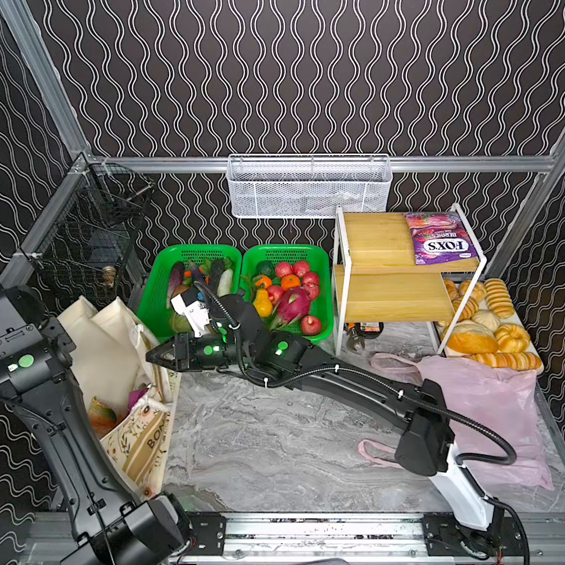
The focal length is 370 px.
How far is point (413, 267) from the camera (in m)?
0.79
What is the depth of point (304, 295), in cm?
106.7
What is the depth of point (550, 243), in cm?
97.9
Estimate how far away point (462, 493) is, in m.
0.59
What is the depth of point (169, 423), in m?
0.91
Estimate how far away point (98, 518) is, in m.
0.38
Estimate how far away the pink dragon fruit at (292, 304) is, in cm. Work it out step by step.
Real size ≈ 11.4 cm
Endpoints: (278, 318), (306, 290)
Size in pixels = √((306 - 278)² + (318 - 290)²) = 40 px
Distance = focal length · real size / size in pixels = 370 · 11.4 / 40 = 105.5 cm
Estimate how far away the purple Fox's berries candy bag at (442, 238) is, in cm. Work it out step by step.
Real size ≈ 12.5 cm
Endpoints: (412, 238), (471, 238)
Size in pixels = 471 - 412 = 59 px
Distance = focal length · real size / size in pixels = 370 · 12.5 / 59 = 78.4 cm
